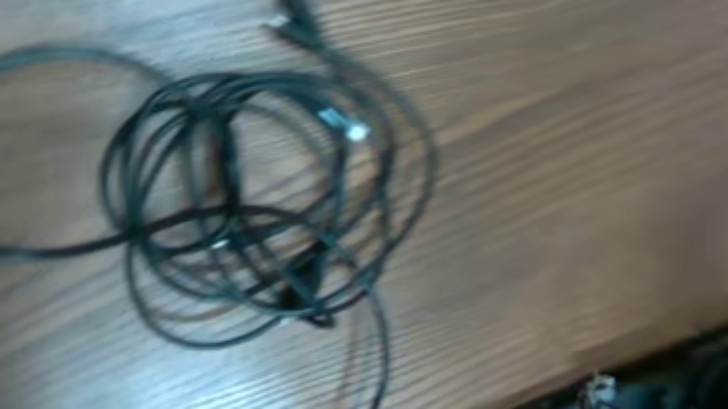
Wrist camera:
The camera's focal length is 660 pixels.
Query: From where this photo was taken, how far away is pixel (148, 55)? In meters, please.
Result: Approximately 0.326 m.
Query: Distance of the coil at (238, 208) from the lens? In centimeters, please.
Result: I'd say 35.8 cm.
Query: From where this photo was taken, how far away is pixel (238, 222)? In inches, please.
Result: I'd say 14.2 in.
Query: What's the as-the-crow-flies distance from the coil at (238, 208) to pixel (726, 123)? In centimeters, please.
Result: They're about 34.5 cm apart.
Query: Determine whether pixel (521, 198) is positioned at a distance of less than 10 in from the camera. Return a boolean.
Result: false
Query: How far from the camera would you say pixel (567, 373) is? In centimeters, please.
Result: It's 47.3 cm away.
